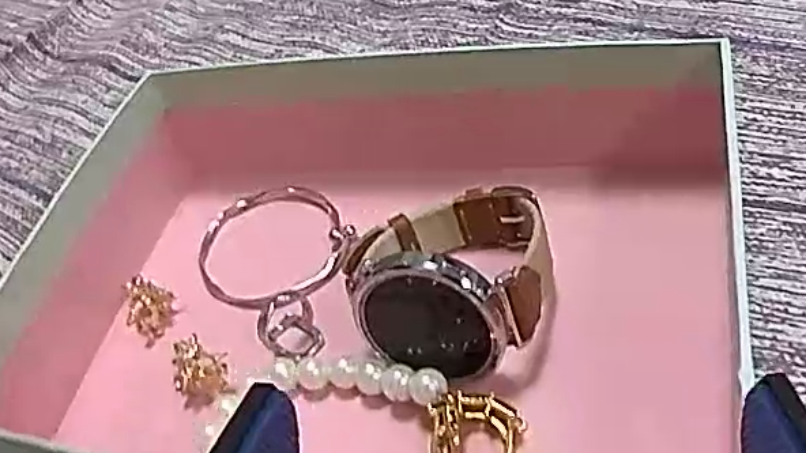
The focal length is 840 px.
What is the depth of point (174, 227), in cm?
28.0
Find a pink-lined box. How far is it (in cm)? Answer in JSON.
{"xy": [641, 323], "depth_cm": 22.4}
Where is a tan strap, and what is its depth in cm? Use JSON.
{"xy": [497, 218], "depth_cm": 24.9}
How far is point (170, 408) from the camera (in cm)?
22.3
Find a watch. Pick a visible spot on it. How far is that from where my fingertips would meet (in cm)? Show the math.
Where the fingertips would meet: at (530, 404), depth ≈ 12.9 cm
Watch: at (422, 304), depth ≈ 20.3 cm
Forward = object depth - fingertip depth = 20.3 - 12.9 = 7.4 cm
Right of the fingertips ≈ -2.6 cm
Down from the fingertips ≈ -0.5 cm
Straight-line distance = sqrt(forward^2 + right^2 + down^2) = sqrt(7.4^2 + (-2.6)^2 + (-0.5)^2) = 7.9 cm
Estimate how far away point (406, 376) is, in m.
0.211
